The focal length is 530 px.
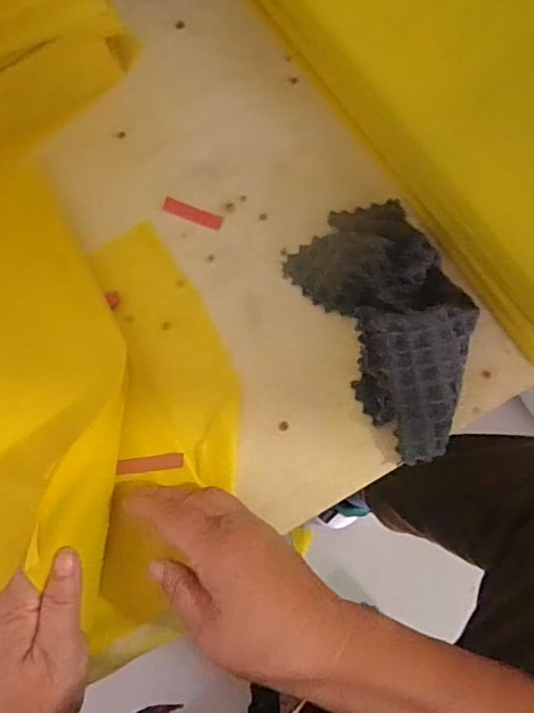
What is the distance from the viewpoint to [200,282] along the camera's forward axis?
0.379 metres

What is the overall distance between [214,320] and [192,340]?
0.021 metres

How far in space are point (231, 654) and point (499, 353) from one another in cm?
24.1

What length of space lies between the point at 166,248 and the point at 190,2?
207 mm

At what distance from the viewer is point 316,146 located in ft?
1.269

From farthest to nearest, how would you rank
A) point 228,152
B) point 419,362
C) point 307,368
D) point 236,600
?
point 228,152
point 307,368
point 419,362
point 236,600

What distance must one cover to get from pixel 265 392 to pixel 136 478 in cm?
10.2

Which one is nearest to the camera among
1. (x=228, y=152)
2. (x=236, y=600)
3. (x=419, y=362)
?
(x=236, y=600)

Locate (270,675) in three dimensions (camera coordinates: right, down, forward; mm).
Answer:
(2, 150, 250)

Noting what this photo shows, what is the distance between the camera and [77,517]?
0.308m

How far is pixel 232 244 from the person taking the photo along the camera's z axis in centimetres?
38.0

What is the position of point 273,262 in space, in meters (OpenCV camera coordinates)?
(0.004, -0.067, 0.375)

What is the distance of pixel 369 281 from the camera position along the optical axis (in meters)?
0.334

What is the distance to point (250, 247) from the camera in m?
0.378

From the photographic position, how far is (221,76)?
405 mm

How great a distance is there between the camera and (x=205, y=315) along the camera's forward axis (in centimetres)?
37.5

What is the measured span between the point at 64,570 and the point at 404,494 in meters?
0.352

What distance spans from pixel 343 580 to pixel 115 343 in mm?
519

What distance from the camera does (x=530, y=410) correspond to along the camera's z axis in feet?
2.213

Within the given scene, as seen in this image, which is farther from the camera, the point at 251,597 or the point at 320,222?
the point at 320,222

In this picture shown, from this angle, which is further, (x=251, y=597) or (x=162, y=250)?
(x=162, y=250)

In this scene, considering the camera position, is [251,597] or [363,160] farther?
[363,160]

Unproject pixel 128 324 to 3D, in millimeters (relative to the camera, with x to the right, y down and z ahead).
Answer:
(-99, -23, 380)
